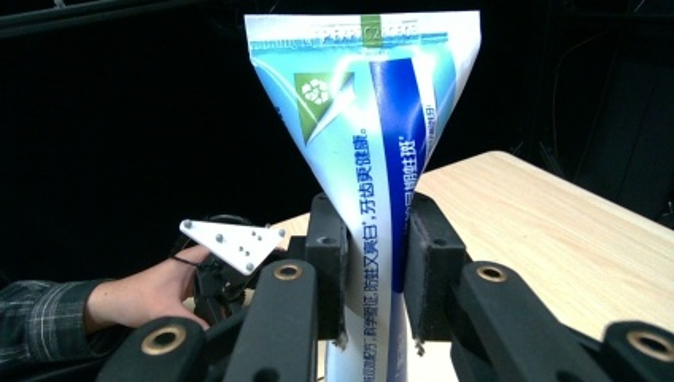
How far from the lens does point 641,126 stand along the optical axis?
43.72 inches

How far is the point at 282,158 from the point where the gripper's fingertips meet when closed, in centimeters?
87.7

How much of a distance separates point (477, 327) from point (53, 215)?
3.348 ft

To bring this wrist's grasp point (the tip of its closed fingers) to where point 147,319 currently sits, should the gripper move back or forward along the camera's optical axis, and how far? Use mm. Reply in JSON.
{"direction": "forward", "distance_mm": 207}

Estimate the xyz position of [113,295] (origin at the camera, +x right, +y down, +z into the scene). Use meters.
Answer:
(-0.212, 0.099, 0.326)

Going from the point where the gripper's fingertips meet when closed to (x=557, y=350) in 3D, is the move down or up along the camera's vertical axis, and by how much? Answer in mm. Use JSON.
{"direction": "down", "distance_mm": 17}

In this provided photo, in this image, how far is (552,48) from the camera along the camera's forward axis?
1207 mm

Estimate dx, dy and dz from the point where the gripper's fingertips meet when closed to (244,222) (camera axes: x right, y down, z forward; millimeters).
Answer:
(-95, 23, 210)

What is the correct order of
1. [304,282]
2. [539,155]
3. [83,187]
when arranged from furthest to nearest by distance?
1. [539,155]
2. [83,187]
3. [304,282]

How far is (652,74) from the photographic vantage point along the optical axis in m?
1.034

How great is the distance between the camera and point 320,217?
86 mm

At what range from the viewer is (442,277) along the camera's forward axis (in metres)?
0.074

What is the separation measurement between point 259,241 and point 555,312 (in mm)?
298

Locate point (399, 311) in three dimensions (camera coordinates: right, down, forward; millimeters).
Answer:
(17, 32, 91)

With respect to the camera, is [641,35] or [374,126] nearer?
[374,126]

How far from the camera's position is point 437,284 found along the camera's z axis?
7.4 cm

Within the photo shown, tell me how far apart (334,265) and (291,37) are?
51 millimetres

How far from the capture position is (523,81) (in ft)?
4.249

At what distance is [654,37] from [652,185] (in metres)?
0.467

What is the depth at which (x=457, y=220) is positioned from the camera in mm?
483

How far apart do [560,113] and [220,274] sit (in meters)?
1.430

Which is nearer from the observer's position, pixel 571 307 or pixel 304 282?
pixel 304 282

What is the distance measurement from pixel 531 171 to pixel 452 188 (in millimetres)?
134

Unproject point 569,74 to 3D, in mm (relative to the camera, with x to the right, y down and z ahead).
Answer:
(837, -419, 1230)

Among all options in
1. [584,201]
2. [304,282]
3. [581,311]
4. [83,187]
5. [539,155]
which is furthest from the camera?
[539,155]

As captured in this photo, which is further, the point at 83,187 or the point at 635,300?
the point at 83,187

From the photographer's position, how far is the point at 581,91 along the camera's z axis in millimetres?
1228
